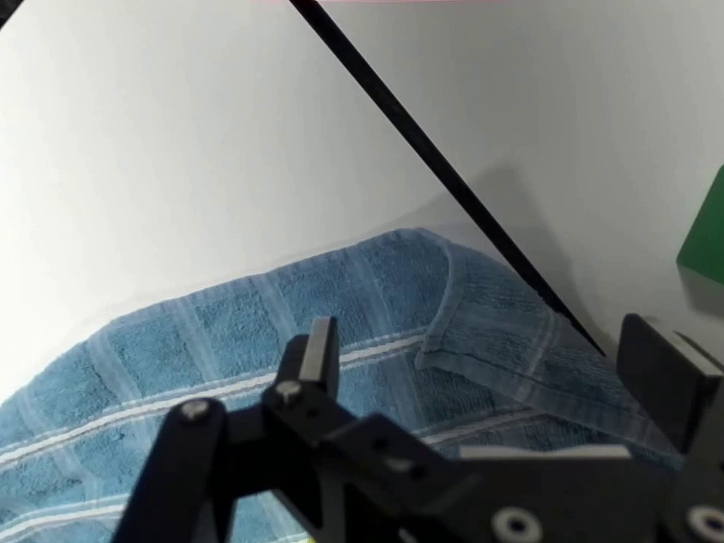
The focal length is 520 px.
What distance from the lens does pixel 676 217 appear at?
9.56 inches

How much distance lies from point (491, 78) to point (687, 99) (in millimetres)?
89

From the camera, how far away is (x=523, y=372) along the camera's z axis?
0.259 meters

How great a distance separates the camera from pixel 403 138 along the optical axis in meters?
0.249

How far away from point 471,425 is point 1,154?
286 millimetres

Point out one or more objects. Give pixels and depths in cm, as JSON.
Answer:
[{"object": "striped blue towel", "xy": [200, 354], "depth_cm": 28.7}]

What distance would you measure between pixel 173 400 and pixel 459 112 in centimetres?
21.9

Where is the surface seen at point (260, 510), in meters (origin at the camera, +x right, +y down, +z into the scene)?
(-0.060, 0.141, 0.307)

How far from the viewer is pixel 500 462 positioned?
87 mm

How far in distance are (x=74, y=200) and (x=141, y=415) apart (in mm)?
125

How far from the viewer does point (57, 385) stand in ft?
0.938

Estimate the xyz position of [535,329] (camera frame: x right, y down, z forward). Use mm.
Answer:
(85, 28, 249)

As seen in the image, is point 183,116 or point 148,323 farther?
point 148,323

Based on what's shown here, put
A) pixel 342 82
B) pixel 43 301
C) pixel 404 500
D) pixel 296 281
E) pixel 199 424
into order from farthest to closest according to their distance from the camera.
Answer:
pixel 43 301
pixel 296 281
pixel 342 82
pixel 199 424
pixel 404 500

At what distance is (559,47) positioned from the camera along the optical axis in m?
0.231

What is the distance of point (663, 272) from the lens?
250mm

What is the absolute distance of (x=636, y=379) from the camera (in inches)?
5.93

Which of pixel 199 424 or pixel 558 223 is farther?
pixel 558 223
